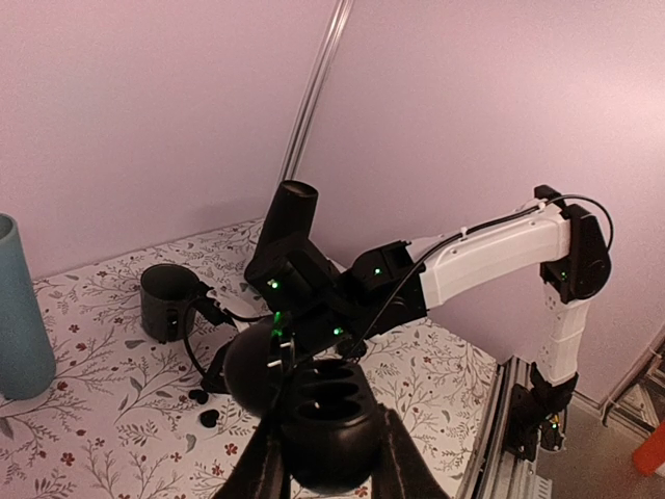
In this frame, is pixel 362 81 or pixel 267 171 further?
pixel 267 171

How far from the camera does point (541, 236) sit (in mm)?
325

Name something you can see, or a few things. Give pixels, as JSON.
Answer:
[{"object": "open black charging case", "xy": [322, 421]}]

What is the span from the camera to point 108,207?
54.3 cm

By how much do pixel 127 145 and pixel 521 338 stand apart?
90.1 cm

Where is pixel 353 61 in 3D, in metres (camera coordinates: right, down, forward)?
(0.061, -0.451, 0.793)

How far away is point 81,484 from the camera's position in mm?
250

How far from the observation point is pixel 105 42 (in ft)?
1.275

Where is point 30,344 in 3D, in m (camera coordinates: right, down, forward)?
(-0.330, 0.110, 0.285)

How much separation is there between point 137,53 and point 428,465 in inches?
29.77

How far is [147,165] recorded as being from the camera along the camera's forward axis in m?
0.574

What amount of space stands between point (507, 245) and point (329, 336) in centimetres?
20.3

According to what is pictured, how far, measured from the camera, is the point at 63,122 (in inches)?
15.75

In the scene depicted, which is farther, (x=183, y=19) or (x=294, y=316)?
(x=183, y=19)

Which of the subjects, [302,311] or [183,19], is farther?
[183,19]

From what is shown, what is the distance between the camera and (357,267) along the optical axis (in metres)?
0.368

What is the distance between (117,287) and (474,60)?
2.717 feet

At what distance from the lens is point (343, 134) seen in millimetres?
854
